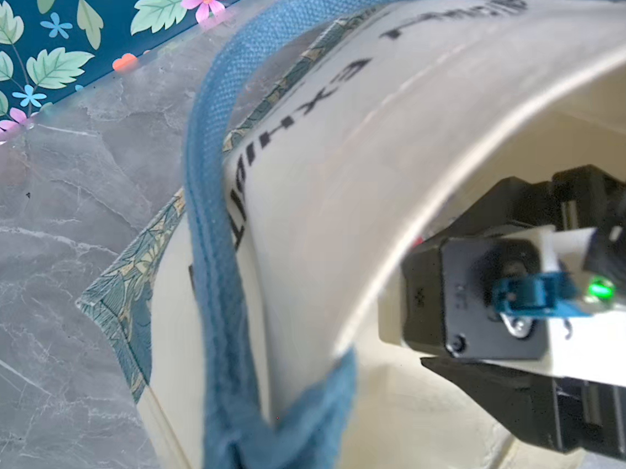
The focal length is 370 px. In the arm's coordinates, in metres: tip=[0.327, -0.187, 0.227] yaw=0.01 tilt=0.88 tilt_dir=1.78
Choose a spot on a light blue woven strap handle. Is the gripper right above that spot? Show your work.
Light blue woven strap handle: pixel (268, 468)
Going straight down, the gripper lands at: (352, 410)
Error right in the picture ≈ 0.003 m
Error up in the picture ≈ -0.001 m
Picture right, in the arm's axes = (cos(yaw), sin(yaw)) = (cos(0.01), sin(0.01)) = (1.000, 0.010)
Picture up, in the arm's axes = (-sin(yaw), cos(yaw)) = (-0.010, 1.000)
Move = error right * picture right + error up * picture up = 0.003 * (1.000, 0.010) + (-0.001) * (-0.010, 1.000) = (0.003, -0.001) m
New position = tip + move = (0.327, -0.187) + (0.003, -0.001) = (0.330, -0.188) m
Length of the move = sqrt(0.003^2 + (-0.001)^2) = 0.003 m
Lined up (within 0.02 m)? 0.003 < 0.02, so yes
